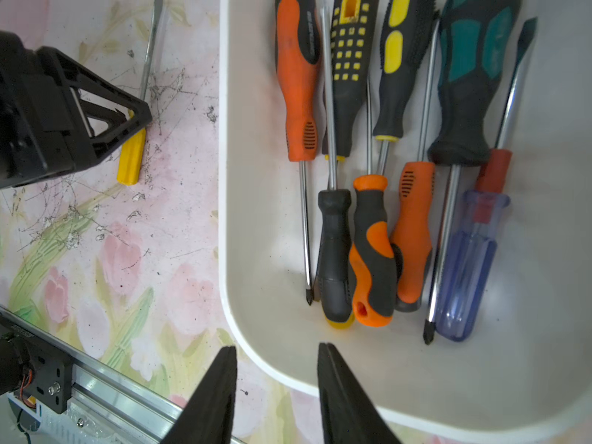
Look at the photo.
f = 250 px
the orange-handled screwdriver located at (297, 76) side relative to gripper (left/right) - right
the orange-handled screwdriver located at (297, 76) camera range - 15.6 centimeters
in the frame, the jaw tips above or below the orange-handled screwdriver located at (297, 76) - below
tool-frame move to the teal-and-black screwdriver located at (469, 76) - 9.7 centimeters to the right, 9.1 centimeters up, 7.9 centimeters forward
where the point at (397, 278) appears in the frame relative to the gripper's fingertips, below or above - above
